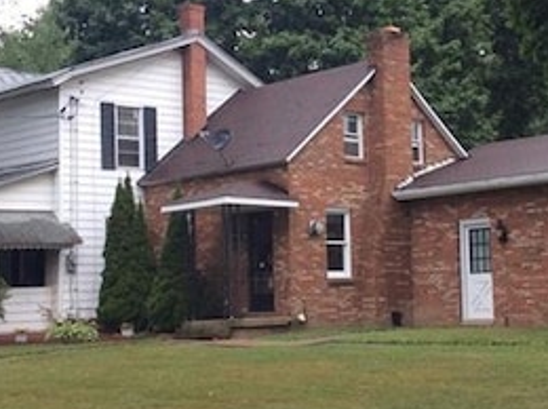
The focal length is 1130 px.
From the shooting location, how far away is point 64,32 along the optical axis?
148 feet

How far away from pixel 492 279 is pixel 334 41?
52.0 ft

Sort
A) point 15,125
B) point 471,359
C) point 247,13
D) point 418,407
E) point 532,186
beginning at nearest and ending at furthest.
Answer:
point 418,407 → point 471,359 → point 532,186 → point 15,125 → point 247,13

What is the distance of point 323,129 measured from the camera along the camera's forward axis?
24835mm

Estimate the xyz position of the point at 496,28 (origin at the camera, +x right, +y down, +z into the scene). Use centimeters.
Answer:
(759, -601, 3791)

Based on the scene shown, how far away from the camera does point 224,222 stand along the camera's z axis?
82.3ft

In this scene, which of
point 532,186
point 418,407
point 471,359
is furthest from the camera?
point 532,186

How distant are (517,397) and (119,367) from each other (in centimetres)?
712

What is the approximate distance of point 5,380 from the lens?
15017 millimetres

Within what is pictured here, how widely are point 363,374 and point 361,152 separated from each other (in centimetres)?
1246

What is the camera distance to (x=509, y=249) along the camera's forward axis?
2252 cm

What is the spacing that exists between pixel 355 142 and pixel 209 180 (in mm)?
3403

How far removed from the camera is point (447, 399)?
10822mm

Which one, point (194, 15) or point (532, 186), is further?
point (194, 15)

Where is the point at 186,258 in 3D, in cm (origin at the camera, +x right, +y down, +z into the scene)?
(-193, 119, 2535)

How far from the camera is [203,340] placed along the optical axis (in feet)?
73.4

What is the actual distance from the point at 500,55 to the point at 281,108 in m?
14.0

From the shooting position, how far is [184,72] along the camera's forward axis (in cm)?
2848

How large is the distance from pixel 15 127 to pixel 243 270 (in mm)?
6893

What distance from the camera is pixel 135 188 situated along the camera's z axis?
27390 millimetres

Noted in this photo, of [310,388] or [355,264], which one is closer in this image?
[310,388]

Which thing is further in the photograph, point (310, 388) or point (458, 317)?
point (458, 317)

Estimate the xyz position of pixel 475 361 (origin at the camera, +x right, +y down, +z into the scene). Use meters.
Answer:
(2.64, 2.06, 14.72)
